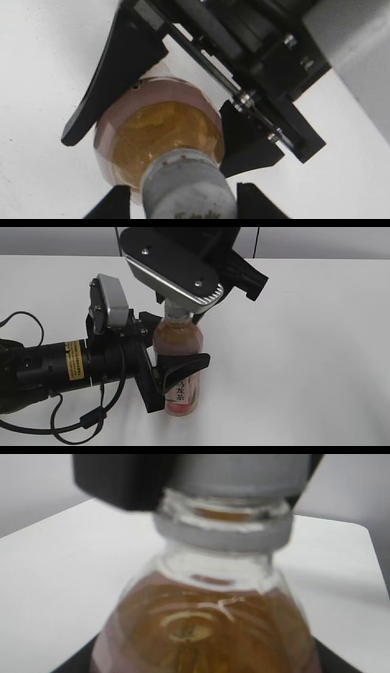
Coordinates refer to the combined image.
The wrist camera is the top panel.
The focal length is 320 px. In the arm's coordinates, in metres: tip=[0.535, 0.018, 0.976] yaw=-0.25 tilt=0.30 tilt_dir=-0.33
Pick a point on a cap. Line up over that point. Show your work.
Cap: at (185, 210)
Where the gripper would land: (185, 210)
Error right in the image ≈ -0.005 m
Error up in the image ≈ 0.013 m
Image right, in the arm's axes = (cos(yaw), sin(yaw)) = (cos(-0.25), sin(-0.25)) = (0.969, -0.247)
Image up, in the arm's axes = (-sin(yaw), cos(yaw)) = (0.247, 0.969)
Move = error right · image right + error up · image up = -0.005 · (0.969, -0.247) + 0.013 · (0.247, 0.969) = (-0.002, 0.014) m
New position = tip + move = (0.535, 0.018) + (-0.002, 0.014) = (0.533, 0.032) m
Length of the move = √((-0.002)² + 0.014²) = 0.014 m
Lined up to begin with (within 0.02 m)? 0.014 < 0.02, so yes
